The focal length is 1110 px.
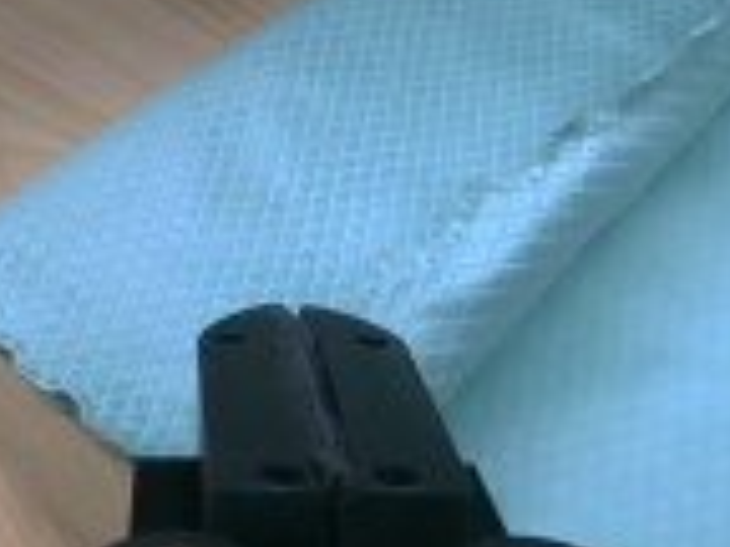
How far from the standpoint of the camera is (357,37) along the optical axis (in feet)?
0.64

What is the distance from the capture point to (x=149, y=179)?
6.69 inches

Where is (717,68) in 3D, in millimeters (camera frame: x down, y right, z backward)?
(-33, 56, -191)

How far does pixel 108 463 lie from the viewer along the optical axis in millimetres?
140

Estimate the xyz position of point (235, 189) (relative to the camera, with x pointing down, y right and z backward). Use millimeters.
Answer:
(-13, -20, -170)

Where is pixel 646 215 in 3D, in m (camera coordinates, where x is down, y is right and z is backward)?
(-0.009, 0.042, -0.179)

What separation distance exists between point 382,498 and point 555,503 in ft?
0.23

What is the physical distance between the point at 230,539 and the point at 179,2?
0.498ft

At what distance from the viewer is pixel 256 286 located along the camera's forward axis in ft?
0.52

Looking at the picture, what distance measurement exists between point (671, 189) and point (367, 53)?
0.177 feet

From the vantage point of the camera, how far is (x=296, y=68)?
7.38 inches

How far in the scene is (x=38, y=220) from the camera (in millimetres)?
164

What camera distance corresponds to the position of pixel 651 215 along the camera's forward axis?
179mm

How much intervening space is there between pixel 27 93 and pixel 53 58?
0.01 meters

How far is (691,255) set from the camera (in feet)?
0.57

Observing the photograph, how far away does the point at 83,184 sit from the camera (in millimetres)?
169

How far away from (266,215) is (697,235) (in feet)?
0.21
